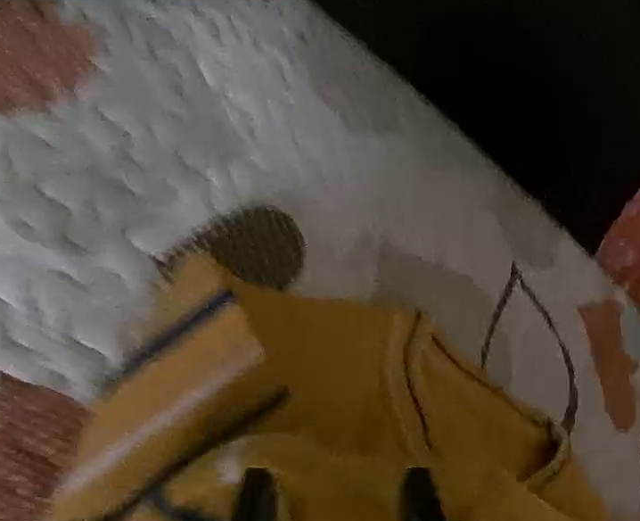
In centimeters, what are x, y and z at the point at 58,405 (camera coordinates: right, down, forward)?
(-10.2, 5.3, 19.0)

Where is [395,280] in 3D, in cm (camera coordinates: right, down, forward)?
(4.1, 1.1, 29.6)

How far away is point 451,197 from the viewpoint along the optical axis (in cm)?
35.2

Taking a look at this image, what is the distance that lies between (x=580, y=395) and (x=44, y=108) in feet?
1.247

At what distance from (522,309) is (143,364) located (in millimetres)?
262

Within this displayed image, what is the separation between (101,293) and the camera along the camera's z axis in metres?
0.214

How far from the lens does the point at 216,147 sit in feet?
0.867

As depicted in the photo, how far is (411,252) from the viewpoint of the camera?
0.311 meters

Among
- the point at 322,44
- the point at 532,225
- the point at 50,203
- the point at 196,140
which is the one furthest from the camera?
the point at 532,225

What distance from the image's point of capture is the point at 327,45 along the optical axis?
34.3 cm

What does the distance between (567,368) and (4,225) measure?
0.357 m

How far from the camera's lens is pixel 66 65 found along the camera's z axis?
0.232 meters

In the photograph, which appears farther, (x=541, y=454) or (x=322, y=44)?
(x=322, y=44)

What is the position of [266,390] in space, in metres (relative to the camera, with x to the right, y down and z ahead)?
(-0.019, 0.045, 0.189)

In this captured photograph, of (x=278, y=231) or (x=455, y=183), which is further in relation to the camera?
(x=455, y=183)

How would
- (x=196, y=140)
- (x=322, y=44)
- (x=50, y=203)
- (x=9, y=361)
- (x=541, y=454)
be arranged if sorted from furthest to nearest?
(x=322, y=44) → (x=541, y=454) → (x=196, y=140) → (x=50, y=203) → (x=9, y=361)

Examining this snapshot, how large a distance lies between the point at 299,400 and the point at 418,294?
104 millimetres

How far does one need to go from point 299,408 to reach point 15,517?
12.7cm

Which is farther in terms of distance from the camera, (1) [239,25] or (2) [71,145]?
(1) [239,25]

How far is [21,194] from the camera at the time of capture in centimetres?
20.6

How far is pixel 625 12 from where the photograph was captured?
293 millimetres

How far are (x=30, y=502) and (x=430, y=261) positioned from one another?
0.243 m

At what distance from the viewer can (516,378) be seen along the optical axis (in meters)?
0.321
